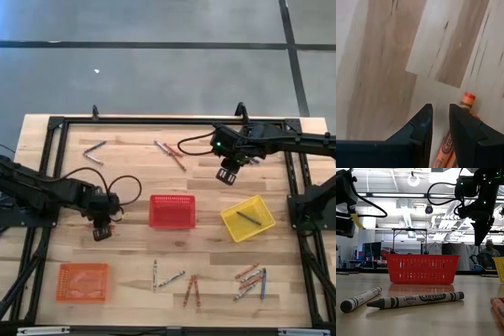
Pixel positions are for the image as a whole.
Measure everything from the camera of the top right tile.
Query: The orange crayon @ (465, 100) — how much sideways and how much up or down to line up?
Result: 0.7 in right, 0.2 in up.
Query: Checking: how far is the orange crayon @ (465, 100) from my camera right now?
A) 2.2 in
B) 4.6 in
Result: B
